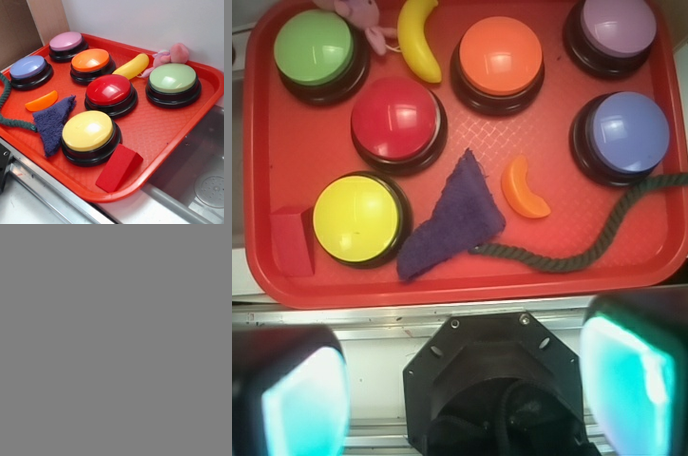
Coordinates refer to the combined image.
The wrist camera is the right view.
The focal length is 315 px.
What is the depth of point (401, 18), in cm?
27.2
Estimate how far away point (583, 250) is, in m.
0.297
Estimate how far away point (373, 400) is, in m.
0.290
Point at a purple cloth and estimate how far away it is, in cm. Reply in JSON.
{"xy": [455, 218], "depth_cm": 28.3}
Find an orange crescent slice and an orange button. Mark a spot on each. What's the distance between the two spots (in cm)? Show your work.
Orange crescent slice: pixel (522, 189), depth ≈ 28.2 cm
Orange button: pixel (501, 57), depth ≈ 26.3 cm
Offset in the image plane ≈ 11.3 cm
Depth offset = 28.2 − 26.3 = 1.9 cm
Straight-line distance = √(offset in the image plane² + depth offset²) = √(11.3² + 1.9²) = 11.5 cm
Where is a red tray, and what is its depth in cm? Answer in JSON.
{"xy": [303, 285], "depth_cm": 30.3}
